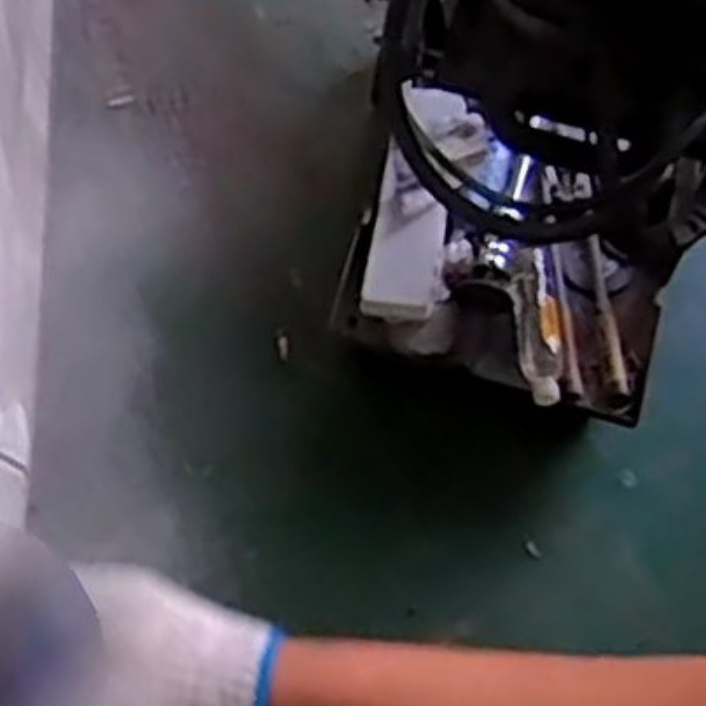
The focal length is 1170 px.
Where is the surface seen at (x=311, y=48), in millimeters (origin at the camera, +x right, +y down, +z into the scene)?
(-64, -470, 1771)

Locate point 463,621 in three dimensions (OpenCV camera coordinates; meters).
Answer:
(0.141, 0.340, 1.549)

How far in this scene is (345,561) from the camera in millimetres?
1534

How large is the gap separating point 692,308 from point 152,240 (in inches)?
28.09

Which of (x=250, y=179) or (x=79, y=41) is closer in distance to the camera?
(x=250, y=179)

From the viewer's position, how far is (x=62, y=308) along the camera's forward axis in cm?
149.8

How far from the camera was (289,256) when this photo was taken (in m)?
1.558

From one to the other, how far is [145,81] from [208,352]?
50.8 cm

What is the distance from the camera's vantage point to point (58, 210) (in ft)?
5.001

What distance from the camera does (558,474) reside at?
5.125 feet

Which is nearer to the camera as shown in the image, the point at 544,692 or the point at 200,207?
the point at 544,692

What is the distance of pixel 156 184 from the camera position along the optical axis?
5.134 feet

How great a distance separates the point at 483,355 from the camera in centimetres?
149.4

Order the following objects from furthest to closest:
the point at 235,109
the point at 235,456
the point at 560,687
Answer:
the point at 235,109
the point at 235,456
the point at 560,687

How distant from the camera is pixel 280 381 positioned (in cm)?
153.1

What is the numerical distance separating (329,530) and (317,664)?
3.450ft

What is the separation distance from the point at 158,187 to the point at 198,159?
83mm

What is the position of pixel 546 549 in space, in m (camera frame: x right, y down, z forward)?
(0.250, 0.252, 1.562)

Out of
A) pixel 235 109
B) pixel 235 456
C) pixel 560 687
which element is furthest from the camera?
pixel 235 109

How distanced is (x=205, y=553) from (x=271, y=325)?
0.298 meters

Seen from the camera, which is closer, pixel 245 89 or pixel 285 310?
pixel 285 310

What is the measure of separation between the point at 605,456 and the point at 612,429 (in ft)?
0.151

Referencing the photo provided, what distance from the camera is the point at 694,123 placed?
1.041 meters
